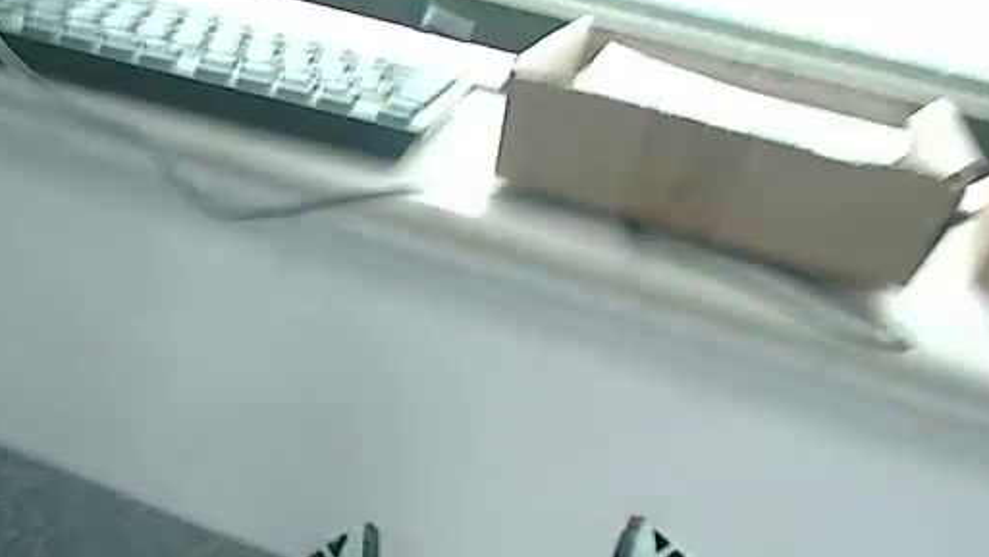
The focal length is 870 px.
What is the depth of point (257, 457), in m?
0.524
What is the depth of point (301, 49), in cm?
48.1
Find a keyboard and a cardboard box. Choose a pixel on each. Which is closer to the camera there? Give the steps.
Keyboard: at (87, 33), depth ≈ 44.8 cm
Cardboard box: at (858, 222), depth ≈ 34.7 cm
Compare the depths: 34.7 < 44.8
Closer to the camera: cardboard box
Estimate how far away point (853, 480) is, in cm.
41.0
